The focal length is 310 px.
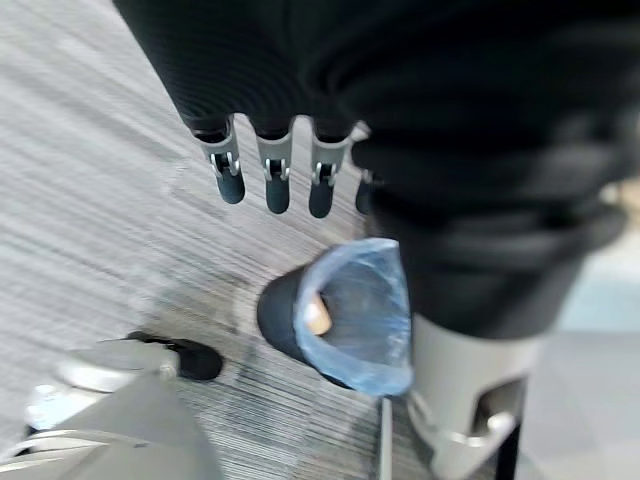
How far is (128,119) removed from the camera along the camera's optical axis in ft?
1.843

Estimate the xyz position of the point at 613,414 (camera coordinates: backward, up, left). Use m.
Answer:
(-0.682, -0.344, -0.636)

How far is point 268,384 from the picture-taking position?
2.027ft

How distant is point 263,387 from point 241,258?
10.14 inches

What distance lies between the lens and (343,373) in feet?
1.367

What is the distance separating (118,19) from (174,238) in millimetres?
421

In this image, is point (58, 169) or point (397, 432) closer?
point (58, 169)

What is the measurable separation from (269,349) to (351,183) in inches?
17.00

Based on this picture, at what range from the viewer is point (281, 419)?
622mm

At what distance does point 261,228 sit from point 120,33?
1.431ft

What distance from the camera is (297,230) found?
2.242 ft

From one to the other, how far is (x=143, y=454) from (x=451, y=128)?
222mm

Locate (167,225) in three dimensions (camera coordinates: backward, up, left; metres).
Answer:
(-0.569, 0.061, 0.289)

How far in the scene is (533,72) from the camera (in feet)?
0.129

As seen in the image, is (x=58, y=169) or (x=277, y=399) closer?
(x=58, y=169)

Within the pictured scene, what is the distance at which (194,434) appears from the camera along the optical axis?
0.873ft

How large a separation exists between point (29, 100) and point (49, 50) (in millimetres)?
98

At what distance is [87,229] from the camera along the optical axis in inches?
20.34

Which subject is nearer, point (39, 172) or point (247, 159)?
point (39, 172)

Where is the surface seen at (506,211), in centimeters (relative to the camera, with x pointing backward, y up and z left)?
(-4.9, 0.7, -2.8)

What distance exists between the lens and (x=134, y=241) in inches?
21.40
